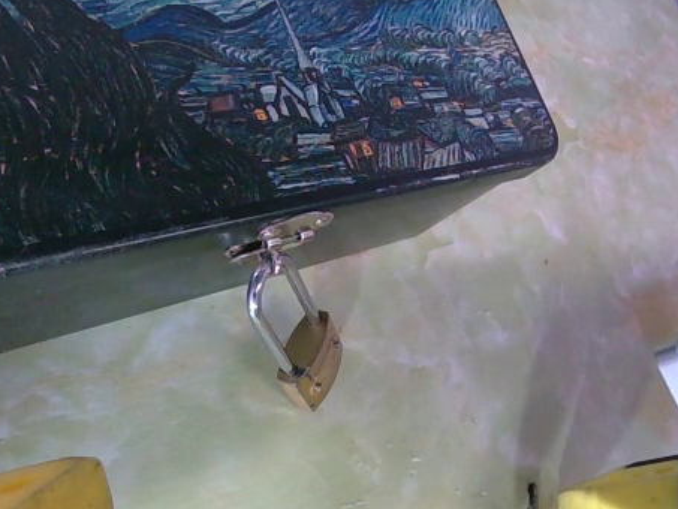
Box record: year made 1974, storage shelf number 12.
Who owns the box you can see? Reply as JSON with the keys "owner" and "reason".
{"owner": null, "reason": "I can't tell who owns the box from a photo."}
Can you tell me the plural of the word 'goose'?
Geese
What is the distance between the camera and the point at 240,120? Roughly is fine. Say it as you would aloud.
Fifteen centimetres
Distance of the brass padlock at pixel 307,363 from the lens? Roughly is fine. Say it as you would aloud.
Twenty-one centimetres
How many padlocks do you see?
I see one padlock.
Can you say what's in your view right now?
A box with a swirling painted village scene on its lid sits on a pale marbled surface, with a brass padlock hanging from its metal latch and yellow gripper tips at the bottom corners.
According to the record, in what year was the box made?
The box was made in 1974.
